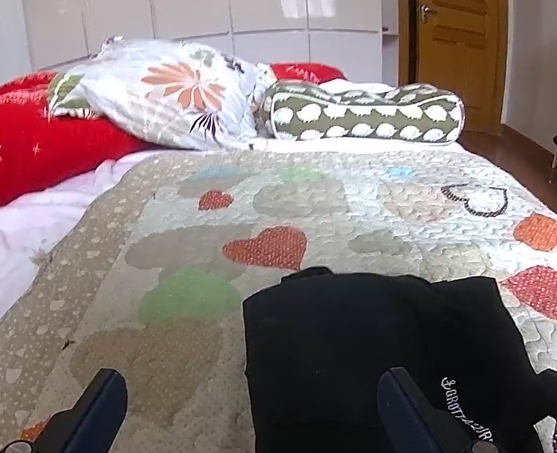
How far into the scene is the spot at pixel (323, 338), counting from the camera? 217 mm
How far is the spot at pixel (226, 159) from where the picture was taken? 640 mm
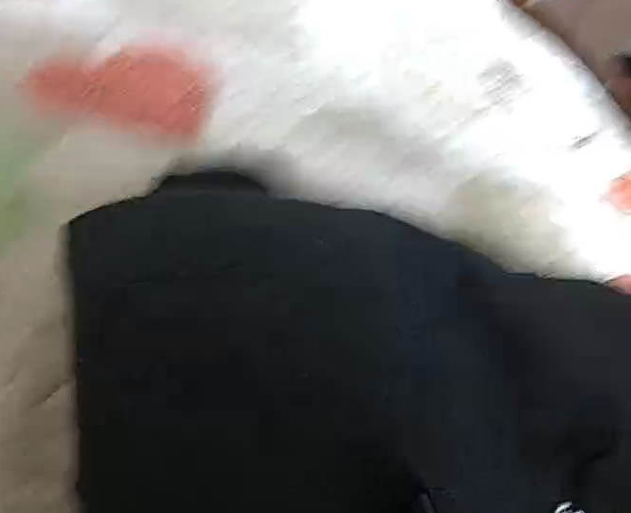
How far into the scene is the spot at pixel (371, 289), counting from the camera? 149 mm
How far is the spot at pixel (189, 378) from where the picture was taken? 113 mm
